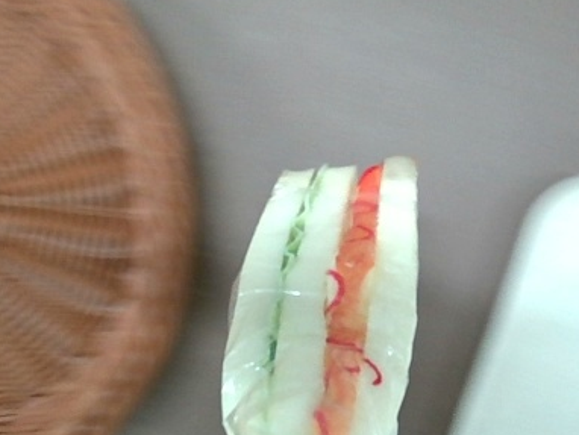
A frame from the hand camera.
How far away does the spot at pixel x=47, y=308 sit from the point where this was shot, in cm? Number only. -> 30.8
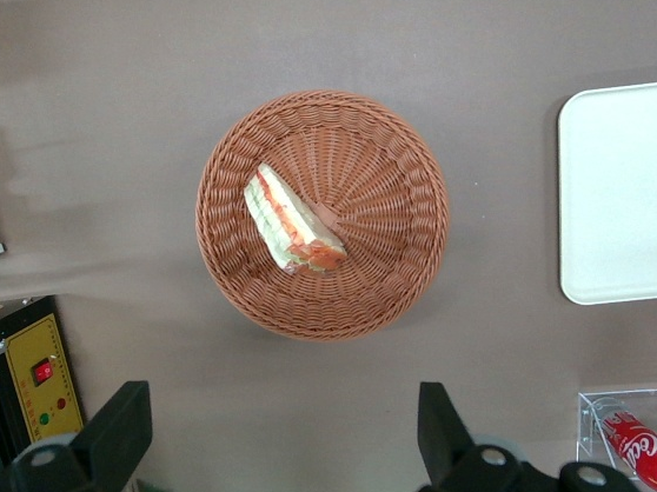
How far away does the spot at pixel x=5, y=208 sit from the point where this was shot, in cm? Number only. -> 59.4
